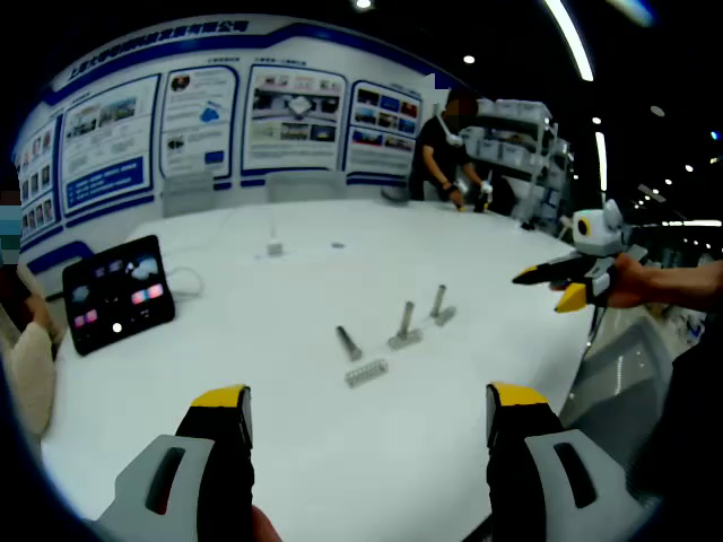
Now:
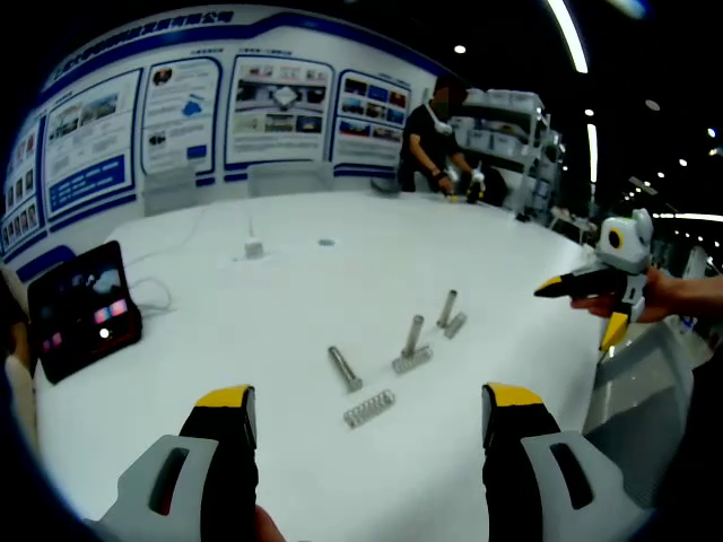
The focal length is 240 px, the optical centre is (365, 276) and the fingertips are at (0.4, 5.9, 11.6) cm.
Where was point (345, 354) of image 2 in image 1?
[349, 332]
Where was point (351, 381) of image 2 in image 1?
[353, 351]
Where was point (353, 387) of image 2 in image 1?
[354, 357]
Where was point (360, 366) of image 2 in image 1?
[361, 341]
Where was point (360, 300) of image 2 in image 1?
[365, 292]
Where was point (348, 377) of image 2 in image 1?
[351, 349]
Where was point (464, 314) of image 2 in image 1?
[454, 307]
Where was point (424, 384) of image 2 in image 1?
[416, 359]
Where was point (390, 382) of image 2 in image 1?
[386, 354]
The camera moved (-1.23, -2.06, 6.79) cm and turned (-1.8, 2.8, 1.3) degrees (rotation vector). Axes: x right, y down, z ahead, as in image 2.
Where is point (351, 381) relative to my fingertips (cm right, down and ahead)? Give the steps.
In image 1: (353, 351)
Lens distortion: too large to triangulate
Estimated depth: about 21.3 cm
Right of the camera: about -1.3 cm
Down from the camera: about 9.9 cm
From the fingertips = (right, down, depth) - fingertips = (-1.3, 9.9, 21.3) - (0.4, 5.9, 11.6) = (-1.7, 4.0, 9.7) cm
Between the fingers? no
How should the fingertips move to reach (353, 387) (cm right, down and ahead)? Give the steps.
In image 1: (354, 357)
Lens distortion: too large to triangulate
Estimated depth: about 21.9 cm
Right of the camera: about -1.2 cm
Down from the camera: about 11.0 cm
From the fingertips = (right, down, depth) - fingertips = (-1.2, 11.0, 21.9) - (0.4, 5.9, 11.6) = (-1.6, 5.1, 10.3) cm
Between the fingers? no
